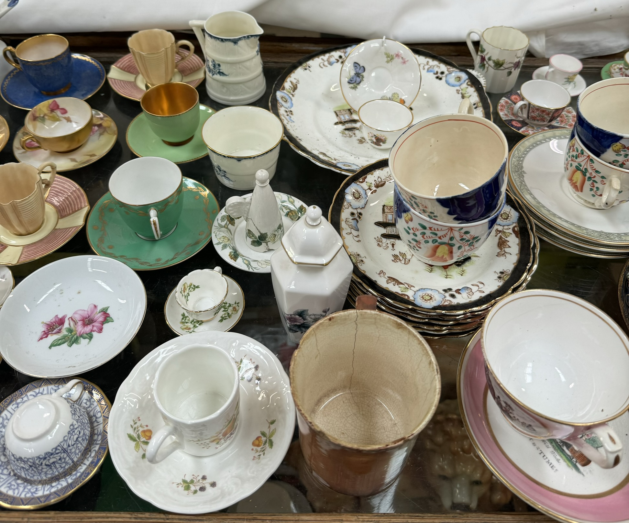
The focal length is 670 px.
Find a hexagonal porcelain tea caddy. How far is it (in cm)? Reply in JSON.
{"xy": [309, 273], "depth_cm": 49.9}
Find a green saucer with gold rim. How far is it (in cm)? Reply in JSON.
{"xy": [154, 250], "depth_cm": 61.1}
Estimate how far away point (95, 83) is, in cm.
77.9
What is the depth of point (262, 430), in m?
0.498
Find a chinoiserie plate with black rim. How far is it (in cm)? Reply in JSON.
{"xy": [340, 123], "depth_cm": 72.4}
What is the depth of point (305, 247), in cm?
48.6
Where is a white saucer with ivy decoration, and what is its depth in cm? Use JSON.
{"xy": [218, 467], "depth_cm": 48.2}
